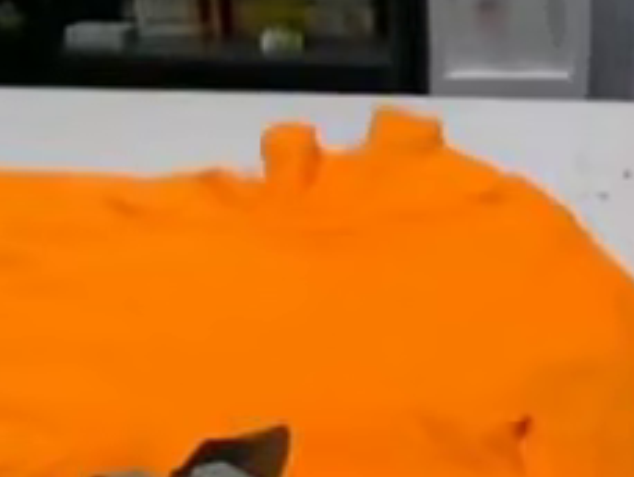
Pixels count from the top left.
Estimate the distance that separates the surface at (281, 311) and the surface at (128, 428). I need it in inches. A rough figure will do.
About 4 inches.
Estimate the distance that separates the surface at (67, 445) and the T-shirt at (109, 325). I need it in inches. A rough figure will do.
About 3 inches.
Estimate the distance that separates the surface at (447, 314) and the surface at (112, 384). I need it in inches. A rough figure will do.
About 5 inches.
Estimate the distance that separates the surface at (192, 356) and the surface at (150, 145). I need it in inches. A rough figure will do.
About 9 inches.
